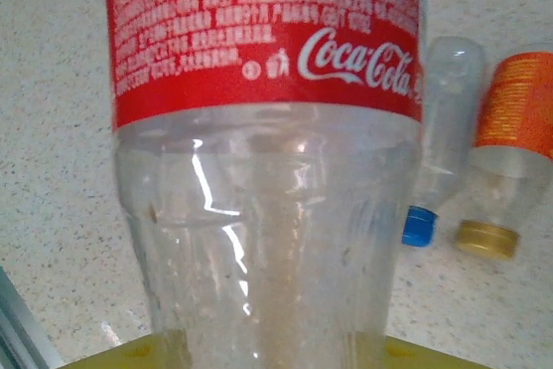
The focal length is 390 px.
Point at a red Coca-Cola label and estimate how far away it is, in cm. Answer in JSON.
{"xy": [206, 34], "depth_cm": 5.9}
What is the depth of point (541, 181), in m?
0.27
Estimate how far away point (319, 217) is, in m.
0.06
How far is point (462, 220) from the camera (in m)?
0.31
